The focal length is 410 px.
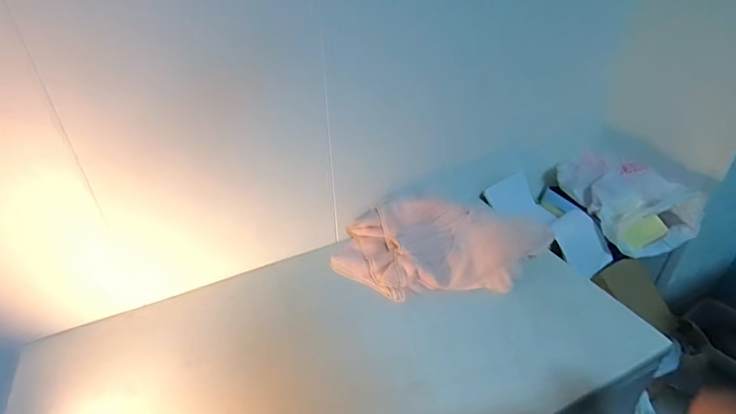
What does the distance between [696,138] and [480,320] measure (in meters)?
0.656

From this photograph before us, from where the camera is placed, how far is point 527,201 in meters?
1.075

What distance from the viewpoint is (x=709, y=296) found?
46.35 inches

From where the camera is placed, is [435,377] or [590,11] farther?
[590,11]

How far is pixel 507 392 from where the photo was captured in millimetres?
631

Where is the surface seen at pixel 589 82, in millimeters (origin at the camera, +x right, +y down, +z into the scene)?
(533, -301, 1006)

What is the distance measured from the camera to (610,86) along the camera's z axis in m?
1.012

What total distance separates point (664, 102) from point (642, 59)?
0.110m

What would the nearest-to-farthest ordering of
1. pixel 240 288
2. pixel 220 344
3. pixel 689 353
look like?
pixel 220 344, pixel 240 288, pixel 689 353

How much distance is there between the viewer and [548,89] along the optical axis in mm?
1017

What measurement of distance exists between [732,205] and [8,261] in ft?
5.996

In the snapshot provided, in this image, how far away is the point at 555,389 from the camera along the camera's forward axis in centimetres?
62.2

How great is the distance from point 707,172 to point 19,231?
1.543m

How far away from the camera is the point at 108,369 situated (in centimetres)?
66.8

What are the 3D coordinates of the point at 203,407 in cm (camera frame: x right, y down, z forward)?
(-25.3, 30.8, 63.6)

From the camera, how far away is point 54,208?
95.2 centimetres

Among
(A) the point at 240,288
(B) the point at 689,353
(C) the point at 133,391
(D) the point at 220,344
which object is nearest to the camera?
(C) the point at 133,391

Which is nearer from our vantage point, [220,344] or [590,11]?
[220,344]

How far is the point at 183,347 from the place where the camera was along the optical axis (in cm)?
71.0

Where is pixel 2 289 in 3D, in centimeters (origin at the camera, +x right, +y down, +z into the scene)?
(-84.7, 19.0, 93.7)

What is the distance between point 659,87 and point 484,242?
0.571 m

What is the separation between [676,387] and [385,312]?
0.878 meters

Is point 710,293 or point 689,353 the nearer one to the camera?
point 689,353
